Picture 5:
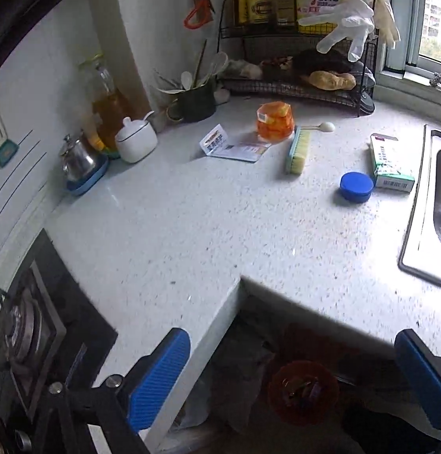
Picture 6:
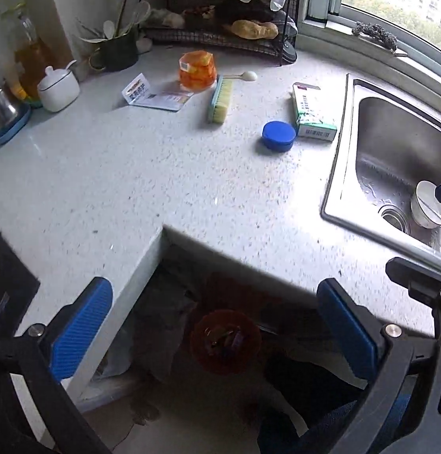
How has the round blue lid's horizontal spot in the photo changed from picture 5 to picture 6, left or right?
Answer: Left
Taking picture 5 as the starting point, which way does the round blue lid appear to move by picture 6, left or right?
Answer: Left
